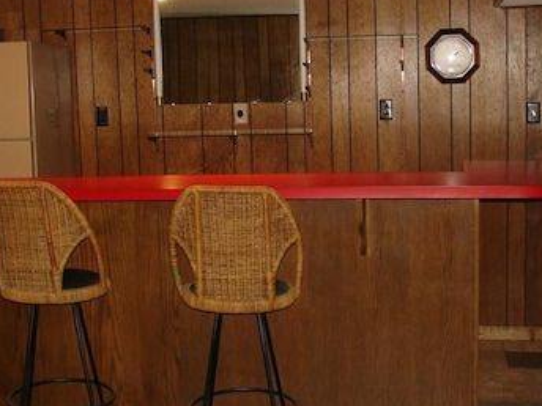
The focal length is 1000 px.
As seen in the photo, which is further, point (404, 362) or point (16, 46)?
point (16, 46)

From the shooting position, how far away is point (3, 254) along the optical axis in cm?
325

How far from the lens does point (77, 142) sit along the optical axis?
5.54m

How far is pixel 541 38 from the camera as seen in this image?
5.04 meters

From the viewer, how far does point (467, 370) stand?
3391 millimetres

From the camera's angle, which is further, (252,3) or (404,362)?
(252,3)

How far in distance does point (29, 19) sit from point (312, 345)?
2.90 metres

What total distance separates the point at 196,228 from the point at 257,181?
55cm

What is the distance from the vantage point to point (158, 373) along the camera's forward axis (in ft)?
11.9

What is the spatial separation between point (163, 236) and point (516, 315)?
2.39m

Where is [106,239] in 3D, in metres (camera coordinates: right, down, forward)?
(-0.59, 0.13, 3.60)

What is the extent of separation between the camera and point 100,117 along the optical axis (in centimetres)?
548

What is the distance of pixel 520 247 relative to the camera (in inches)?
203

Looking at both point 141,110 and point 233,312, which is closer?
point 233,312

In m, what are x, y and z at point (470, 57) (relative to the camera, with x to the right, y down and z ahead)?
(1.01, -0.74, 5.07)

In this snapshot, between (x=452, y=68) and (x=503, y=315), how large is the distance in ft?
4.34

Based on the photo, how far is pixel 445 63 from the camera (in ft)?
16.7

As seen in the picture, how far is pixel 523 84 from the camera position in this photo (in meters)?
5.07

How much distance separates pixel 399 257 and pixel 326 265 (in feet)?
0.83

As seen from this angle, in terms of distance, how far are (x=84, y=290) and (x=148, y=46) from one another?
2.41 meters

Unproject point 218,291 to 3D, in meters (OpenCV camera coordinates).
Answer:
(-0.16, 0.27, 3.05)
